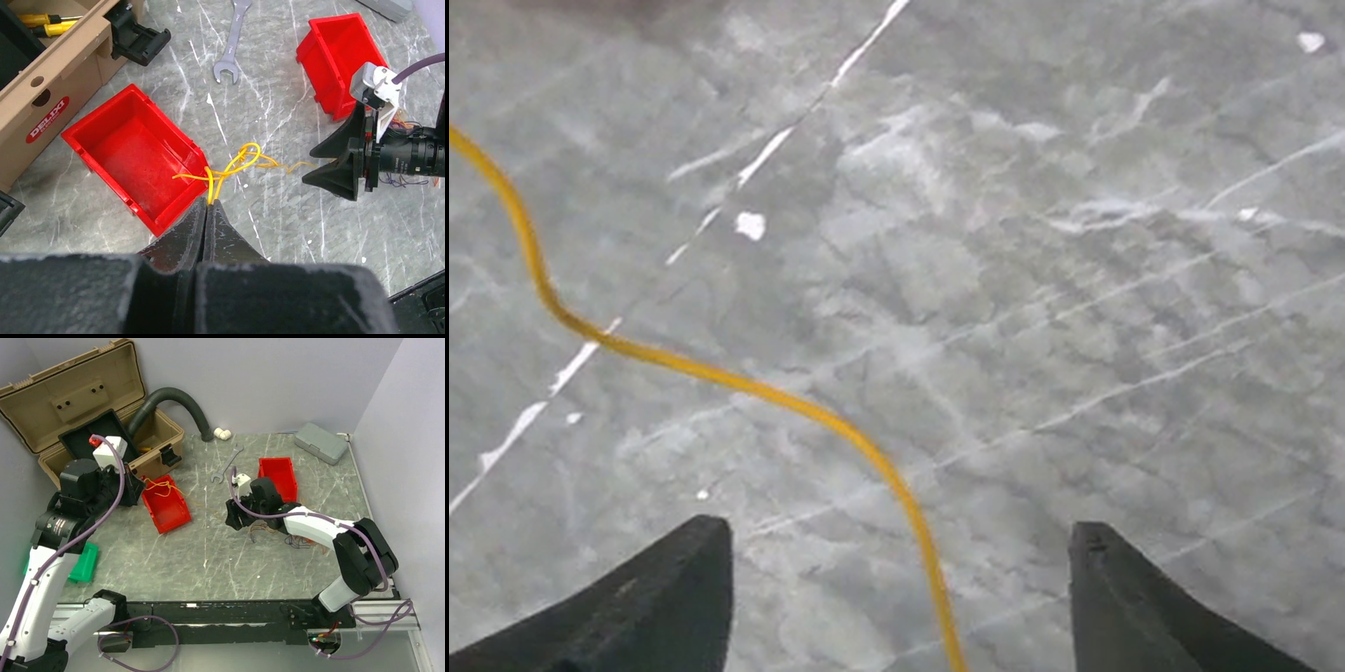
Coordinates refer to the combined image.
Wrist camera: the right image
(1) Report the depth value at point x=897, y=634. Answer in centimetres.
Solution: 21.5 cm
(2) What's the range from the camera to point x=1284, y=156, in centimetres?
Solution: 20.2 cm
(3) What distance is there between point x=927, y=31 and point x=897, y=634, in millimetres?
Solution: 129 mm
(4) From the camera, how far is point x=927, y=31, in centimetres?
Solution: 22.3 cm
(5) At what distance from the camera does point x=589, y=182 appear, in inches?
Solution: 9.5 in
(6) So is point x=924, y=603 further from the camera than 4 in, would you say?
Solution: yes
